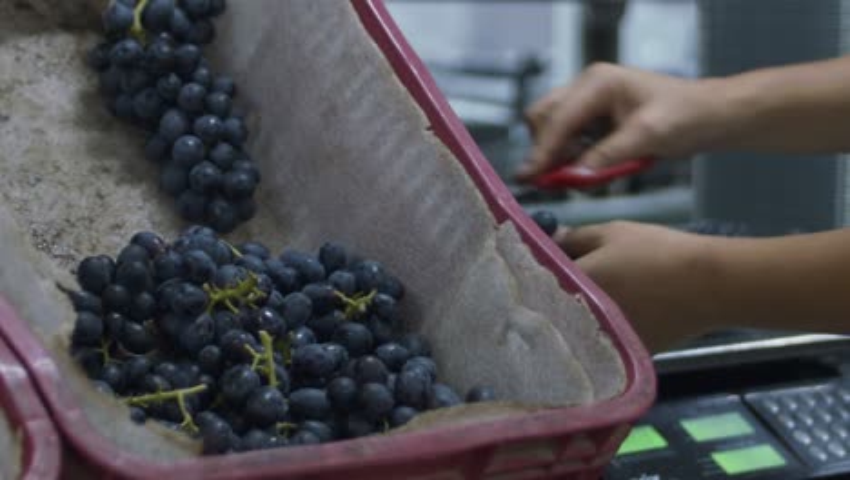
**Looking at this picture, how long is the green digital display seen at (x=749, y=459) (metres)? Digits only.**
0.05

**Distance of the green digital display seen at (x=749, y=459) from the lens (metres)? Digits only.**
1.37

